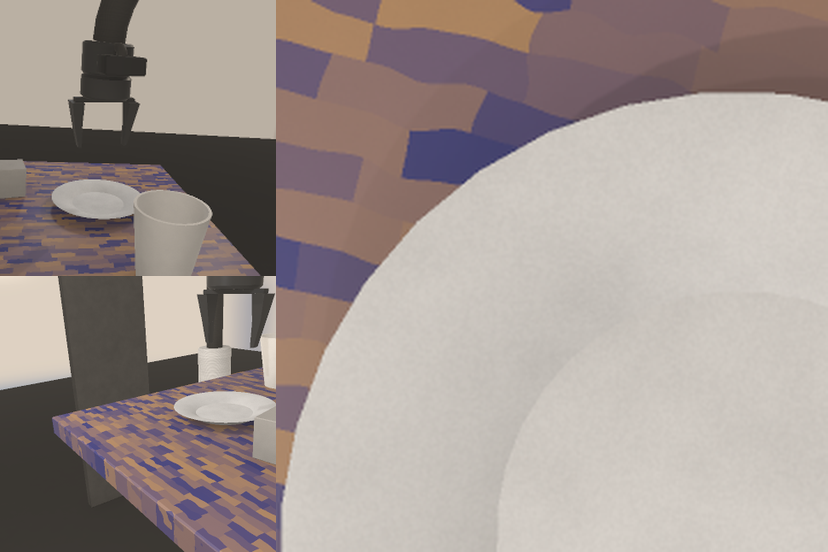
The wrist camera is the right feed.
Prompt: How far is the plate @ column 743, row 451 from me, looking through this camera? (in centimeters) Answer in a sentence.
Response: From the viewpoint of this photo, the plate @ column 743, row 451 is 20.4 cm away.

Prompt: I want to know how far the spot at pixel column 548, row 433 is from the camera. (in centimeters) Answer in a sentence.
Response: The camera is separated from the spot at pixel column 548, row 433 by 21.1 cm.

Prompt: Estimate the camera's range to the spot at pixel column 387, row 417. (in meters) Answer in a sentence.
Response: The spot at pixel column 387, row 417 appears at a camera distance of 0.207 m.

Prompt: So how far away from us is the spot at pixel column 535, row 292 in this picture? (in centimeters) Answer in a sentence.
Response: From the viewpoint of this photo, the spot at pixel column 535, row 292 is 20.3 cm away.

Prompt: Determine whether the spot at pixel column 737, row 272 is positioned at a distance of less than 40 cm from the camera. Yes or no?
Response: Yes.

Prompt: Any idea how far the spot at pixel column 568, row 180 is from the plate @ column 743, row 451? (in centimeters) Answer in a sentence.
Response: distance from the spot at pixel column 568, row 180 to the plate @ column 743, row 451 is roughly 5.3 cm

